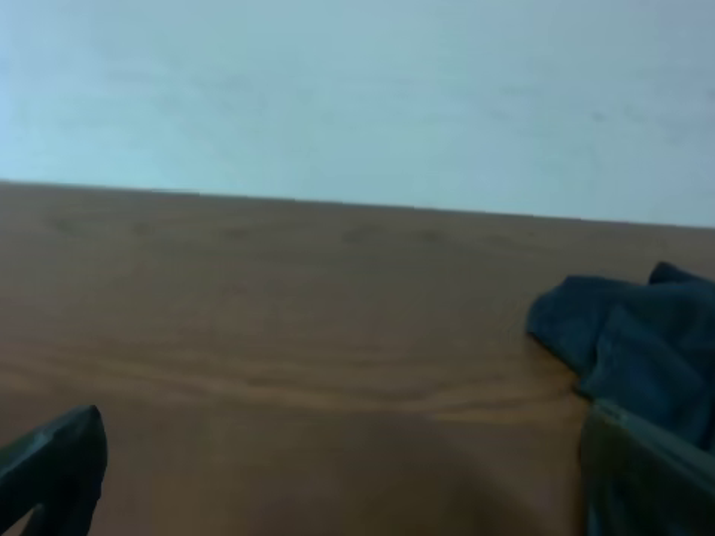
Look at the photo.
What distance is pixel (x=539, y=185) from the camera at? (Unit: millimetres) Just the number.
575

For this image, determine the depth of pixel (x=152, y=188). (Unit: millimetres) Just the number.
598

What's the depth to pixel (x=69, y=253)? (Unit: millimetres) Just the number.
461

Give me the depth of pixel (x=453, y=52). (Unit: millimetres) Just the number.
507

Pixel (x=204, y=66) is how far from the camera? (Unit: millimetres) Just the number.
521

